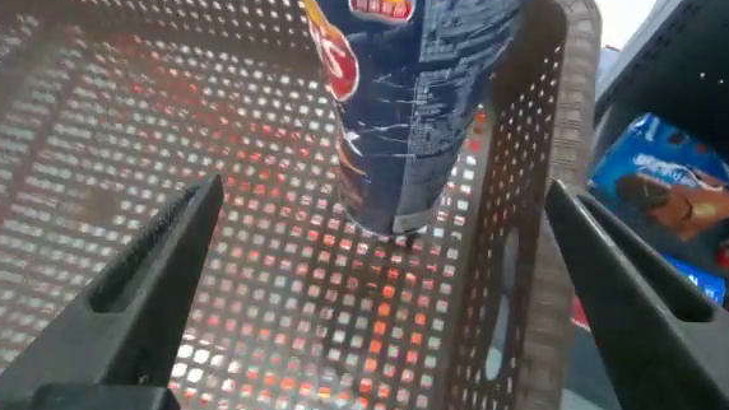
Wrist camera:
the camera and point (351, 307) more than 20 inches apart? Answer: No
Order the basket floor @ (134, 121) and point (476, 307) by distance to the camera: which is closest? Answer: Point (476, 307)
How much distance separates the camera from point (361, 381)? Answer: 10.0 inches
